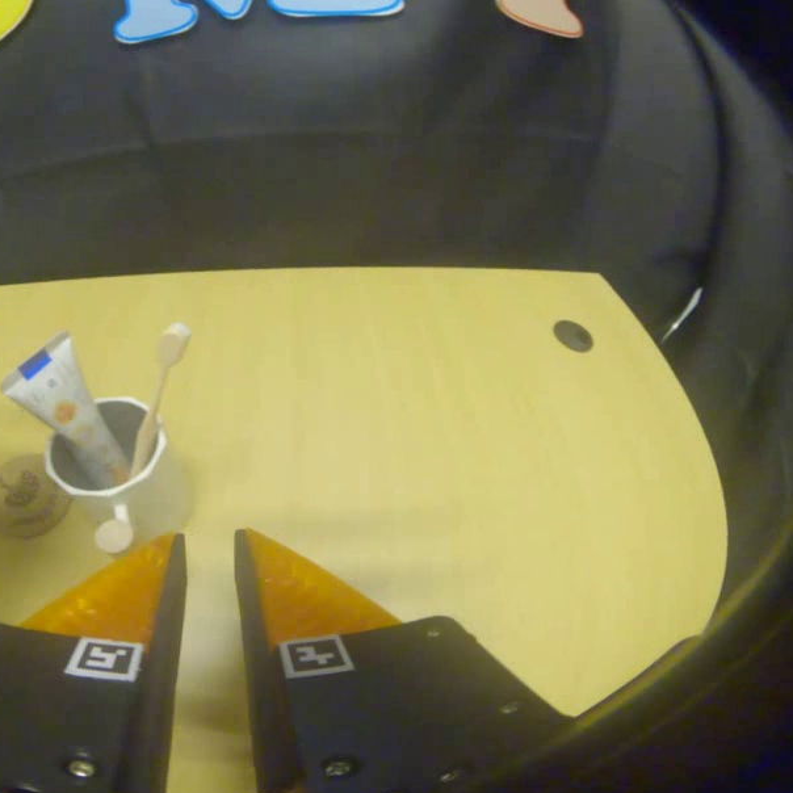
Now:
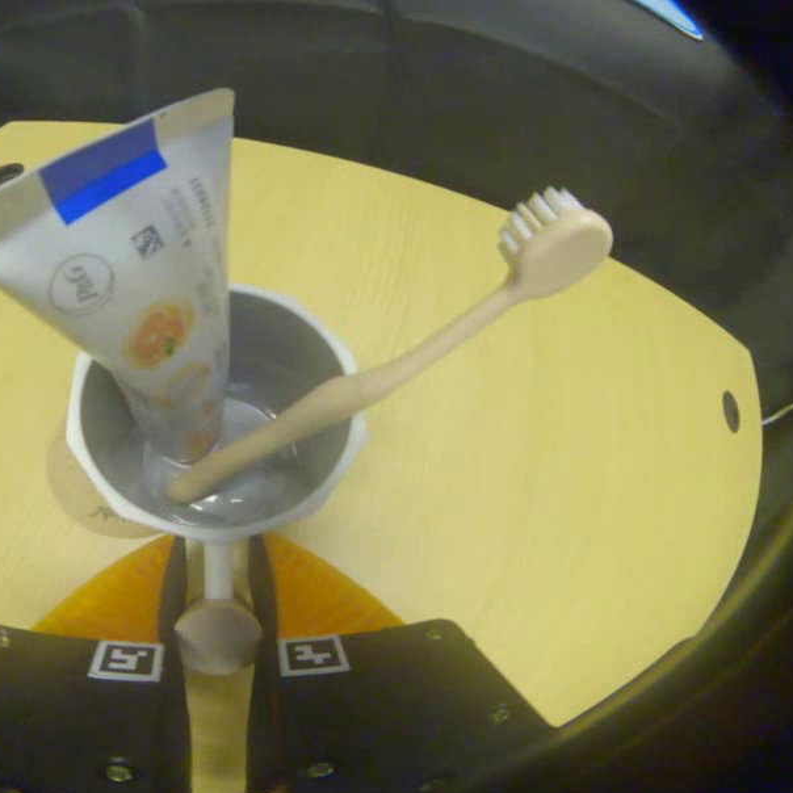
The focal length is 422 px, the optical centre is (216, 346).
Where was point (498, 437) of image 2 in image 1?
[269, 432]
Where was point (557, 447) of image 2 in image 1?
[327, 425]
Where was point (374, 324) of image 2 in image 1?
[171, 385]
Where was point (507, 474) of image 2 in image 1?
[281, 454]
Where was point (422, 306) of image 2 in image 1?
[205, 363]
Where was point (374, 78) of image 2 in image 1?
[159, 202]
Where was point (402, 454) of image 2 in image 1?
[196, 458]
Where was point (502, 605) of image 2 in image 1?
[305, 544]
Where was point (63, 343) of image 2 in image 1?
out of view
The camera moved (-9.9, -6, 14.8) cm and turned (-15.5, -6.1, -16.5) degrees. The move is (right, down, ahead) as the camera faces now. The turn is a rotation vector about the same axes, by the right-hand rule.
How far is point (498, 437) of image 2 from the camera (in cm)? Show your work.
Match in image 1: (269, 432)
Lens distortion: too large to triangulate
Estimated depth ~ 20.9 cm
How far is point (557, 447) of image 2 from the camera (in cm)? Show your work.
Match in image 1: (327, 425)
Lens distortion: too large to triangulate
Estimated depth ~ 19.8 cm
